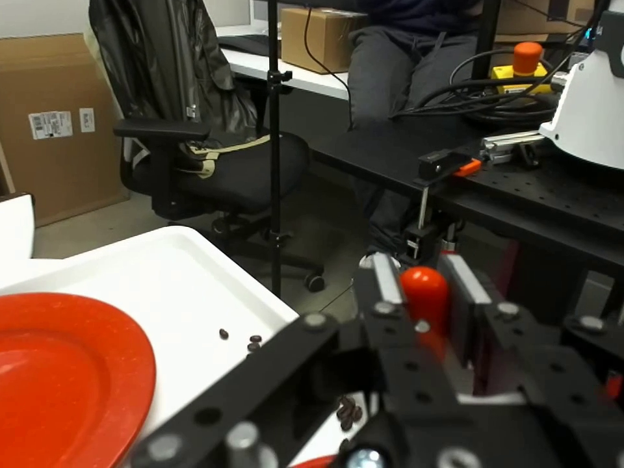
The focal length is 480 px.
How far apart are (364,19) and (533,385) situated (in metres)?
1.486

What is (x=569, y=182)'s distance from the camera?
0.514m

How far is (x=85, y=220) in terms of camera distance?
207.2 cm

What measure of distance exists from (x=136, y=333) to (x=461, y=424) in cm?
36.8

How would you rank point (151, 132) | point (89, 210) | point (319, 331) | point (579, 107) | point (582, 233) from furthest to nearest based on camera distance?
point (89, 210)
point (151, 132)
point (579, 107)
point (582, 233)
point (319, 331)

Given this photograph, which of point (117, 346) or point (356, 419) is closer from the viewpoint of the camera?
point (356, 419)

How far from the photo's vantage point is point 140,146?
1369mm

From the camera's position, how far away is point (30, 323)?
0.413m

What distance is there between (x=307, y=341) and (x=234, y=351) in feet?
1.051

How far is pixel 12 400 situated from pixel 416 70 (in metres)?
1.161

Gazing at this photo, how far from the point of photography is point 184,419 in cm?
9.0

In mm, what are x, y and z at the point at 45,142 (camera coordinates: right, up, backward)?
(-1005, 346, -1836)

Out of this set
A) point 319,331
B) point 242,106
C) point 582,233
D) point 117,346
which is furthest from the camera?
point 242,106

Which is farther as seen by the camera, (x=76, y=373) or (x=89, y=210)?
(x=89, y=210)

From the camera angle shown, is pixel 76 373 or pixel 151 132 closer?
pixel 76 373

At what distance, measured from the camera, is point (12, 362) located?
15.34 inches

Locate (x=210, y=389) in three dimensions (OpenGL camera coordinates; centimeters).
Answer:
(-2.1, -3.2, -9.8)

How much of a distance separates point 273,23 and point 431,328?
31.25 inches

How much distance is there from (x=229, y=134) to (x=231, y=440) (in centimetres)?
152.1

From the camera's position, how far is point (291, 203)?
2.359 meters

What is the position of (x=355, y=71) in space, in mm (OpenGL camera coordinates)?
(112, 420, -1229)

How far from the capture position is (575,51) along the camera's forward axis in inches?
34.31

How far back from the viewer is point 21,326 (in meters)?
0.411
